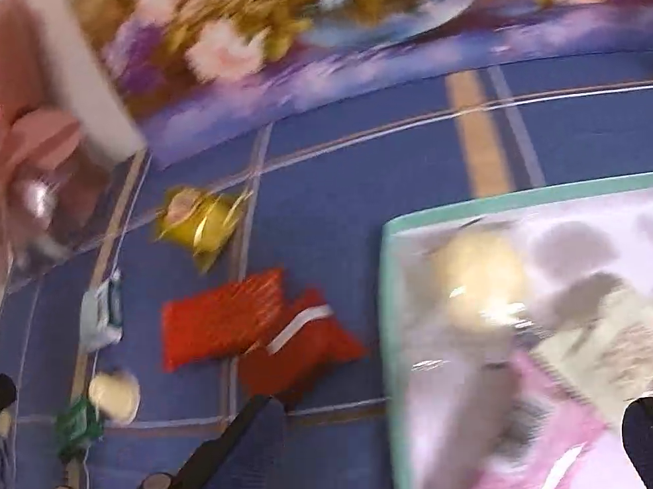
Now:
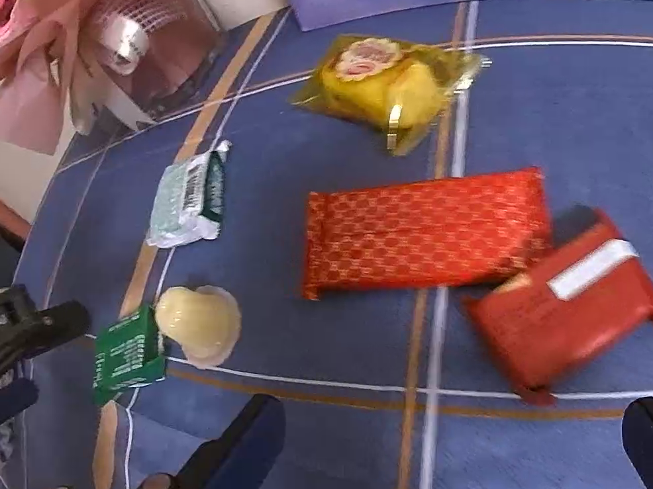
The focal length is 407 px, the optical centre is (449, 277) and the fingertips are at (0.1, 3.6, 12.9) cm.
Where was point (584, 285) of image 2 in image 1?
[283, 344]
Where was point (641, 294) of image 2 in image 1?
[319, 343]
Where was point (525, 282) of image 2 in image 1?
[256, 346]
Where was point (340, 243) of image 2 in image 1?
[179, 334]
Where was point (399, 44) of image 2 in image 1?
[199, 192]
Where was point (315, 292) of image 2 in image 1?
[172, 366]
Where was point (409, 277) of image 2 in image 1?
[213, 350]
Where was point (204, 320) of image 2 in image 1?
[117, 393]
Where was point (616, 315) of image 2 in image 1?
[298, 360]
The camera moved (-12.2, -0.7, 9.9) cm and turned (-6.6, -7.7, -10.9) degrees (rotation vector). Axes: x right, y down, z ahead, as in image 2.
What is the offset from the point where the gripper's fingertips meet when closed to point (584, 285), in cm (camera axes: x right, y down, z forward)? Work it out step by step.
In image 1: (283, 344)
Lens distortion: too large to triangulate
Depth by eye: about 14.7 cm
Right of the camera: about 5.1 cm
Down from the camera: about 0.3 cm
Offset = (right, down, depth) - fingertips = (5.1, 0.3, 14.7) - (0.1, 3.6, 12.9) = (5.0, -3.3, 1.8) cm
Is that point where the fingertips would close? no
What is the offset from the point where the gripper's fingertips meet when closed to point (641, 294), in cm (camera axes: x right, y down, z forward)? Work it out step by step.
In image 1: (319, 343)
Lens distortion: too large to triangulate
Depth by eye: about 14.1 cm
Right of the camera: about 7.2 cm
Down from the camera: about 0.6 cm
Offset = (right, down, depth) - fingertips = (7.2, 0.6, 14.1) - (0.1, 3.6, 12.9) = (7.1, -3.0, 1.2) cm
Is that point where the fingertips would close? no
